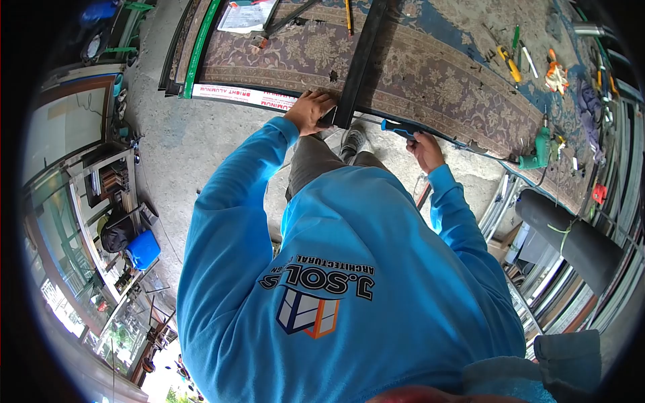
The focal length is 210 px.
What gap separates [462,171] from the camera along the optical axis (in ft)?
4.199

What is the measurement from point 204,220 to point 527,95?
2.903ft

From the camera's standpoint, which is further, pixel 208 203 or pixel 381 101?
pixel 381 101

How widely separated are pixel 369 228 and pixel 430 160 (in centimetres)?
28.3

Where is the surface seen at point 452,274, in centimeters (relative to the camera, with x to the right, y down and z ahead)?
(13.6, 9.3, 21.5)

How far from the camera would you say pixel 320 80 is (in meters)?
0.443

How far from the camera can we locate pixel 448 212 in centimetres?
41.8

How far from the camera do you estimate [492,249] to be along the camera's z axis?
159.8 cm

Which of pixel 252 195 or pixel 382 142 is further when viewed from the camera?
pixel 382 142

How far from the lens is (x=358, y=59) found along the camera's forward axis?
1.297ft

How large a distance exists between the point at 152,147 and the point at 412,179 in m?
2.129

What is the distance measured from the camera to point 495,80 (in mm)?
408

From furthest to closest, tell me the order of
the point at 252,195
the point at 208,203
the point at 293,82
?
1. the point at 293,82
2. the point at 252,195
3. the point at 208,203

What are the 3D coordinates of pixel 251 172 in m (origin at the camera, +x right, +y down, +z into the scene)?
(-0.154, -0.043, 0.329)

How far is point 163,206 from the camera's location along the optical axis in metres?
1.394

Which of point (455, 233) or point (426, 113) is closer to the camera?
point (455, 233)

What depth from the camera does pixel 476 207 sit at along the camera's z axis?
1434 millimetres

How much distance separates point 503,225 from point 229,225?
2.147m

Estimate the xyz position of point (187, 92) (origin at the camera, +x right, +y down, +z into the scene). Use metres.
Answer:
(-0.441, -0.303, 0.412)

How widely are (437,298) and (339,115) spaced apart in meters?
0.415

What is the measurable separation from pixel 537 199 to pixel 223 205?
1887mm

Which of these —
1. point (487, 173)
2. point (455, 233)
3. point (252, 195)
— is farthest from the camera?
point (487, 173)

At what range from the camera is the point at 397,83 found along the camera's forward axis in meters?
0.442
